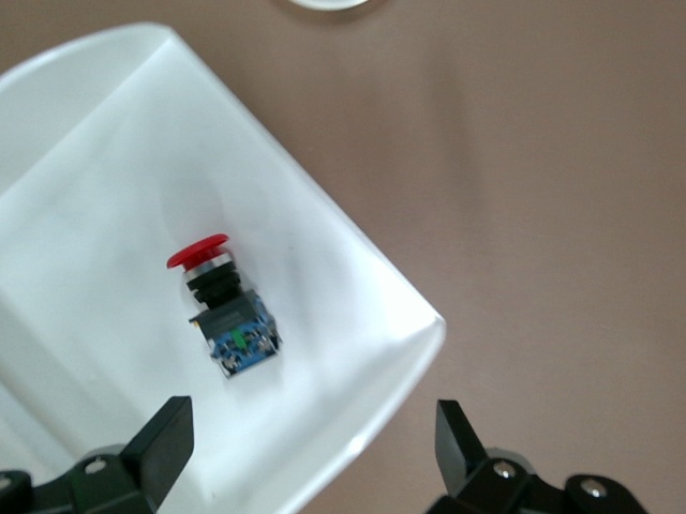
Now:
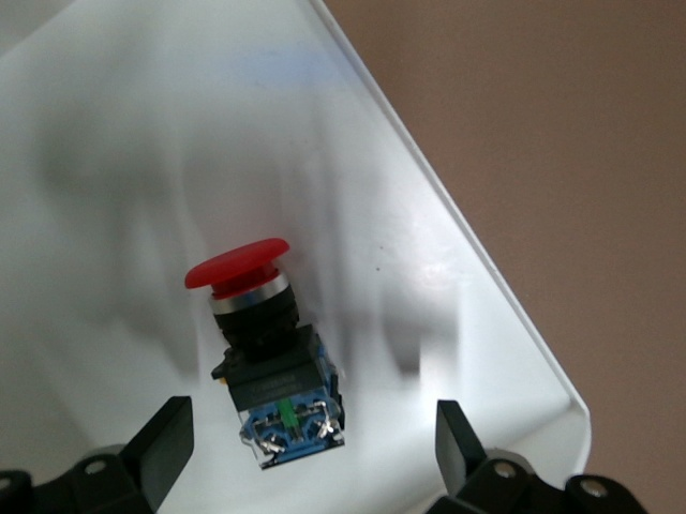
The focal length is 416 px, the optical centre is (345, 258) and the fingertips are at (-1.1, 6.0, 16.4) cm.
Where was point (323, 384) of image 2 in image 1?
[257, 316]
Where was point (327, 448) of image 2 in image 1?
[266, 357]
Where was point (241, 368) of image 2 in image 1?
[206, 313]
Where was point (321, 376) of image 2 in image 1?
[255, 311]
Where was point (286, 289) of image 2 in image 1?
[230, 262]
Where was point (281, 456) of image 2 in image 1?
[239, 368]
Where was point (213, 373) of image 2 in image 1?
[189, 319]
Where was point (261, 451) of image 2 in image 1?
[226, 368]
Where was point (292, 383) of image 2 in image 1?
[237, 317]
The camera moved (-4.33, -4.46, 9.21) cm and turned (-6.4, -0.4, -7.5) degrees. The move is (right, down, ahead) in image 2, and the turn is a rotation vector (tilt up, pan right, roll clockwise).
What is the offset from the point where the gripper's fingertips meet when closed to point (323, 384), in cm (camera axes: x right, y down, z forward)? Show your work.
In image 1: (257, 316)
Lens distortion: small
Corrected for the turn = (257, 316) rotated by (6.4, 0.4, 7.5) degrees = (257, 258)
Disparity in y = 258 - 384 = -126 px
Pixels from centre = 258 - 258 = 0 px
Depth = (focal length × move down - pixels from centre × move ahead) / disparity = (416 × (-4.46) - 0 × 9.21) / (-126) = (-1855.36 - 0) / (-126) = -1855.36 / (-126) = 14.7 cm
Right of the camera = (x - centre x) × depth / focal length = (323 - 345) × 14.7 / 416 = -0.8 cm
Down from the camera = (y - centre y) × depth / focal length = (384 - 258) × 14.7 / 416 = 4.5 cm
Offset = (right, down, depth) - fingertips = (-0.8, 4.5, 14.7) - (-1.1, 6.0, 16.4) = (0.3, -1.5, -1.7) cm
Between the fingers? maybe
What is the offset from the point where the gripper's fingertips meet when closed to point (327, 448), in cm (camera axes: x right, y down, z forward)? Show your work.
In image 1: (266, 357)
Lens distortion: small
Corrected for the turn = (266, 357) rotated by (6.4, 0.4, 7.5) degrees = (261, 298)
Disparity in y = 298 - 448 = -150 px
Pixels from centre = 298 - 258 = 40 px
Depth = (focal length × move down - pixels from centre × move ahead) / disparity = (416 × (-4.46) - 40 × 9.21) / (-150) = (-1855.36 - 368.4) / (-150) = -2223.76 / (-150) = 14.8 cm
Right of the camera = (x - centre x) × depth / focal length = (327 - 345) × 14.8 / 416 = -0.6 cm
Down from the camera = (y - centre y) × depth / focal length = (448 - 258) × 14.8 / 416 = 6.8 cm
Offset = (right, down, depth) - fingertips = (-0.6, 6.8, 14.8) - (-1.1, 6.0, 16.4) = (0.5, 0.8, -1.6) cm
Between the fingers? yes
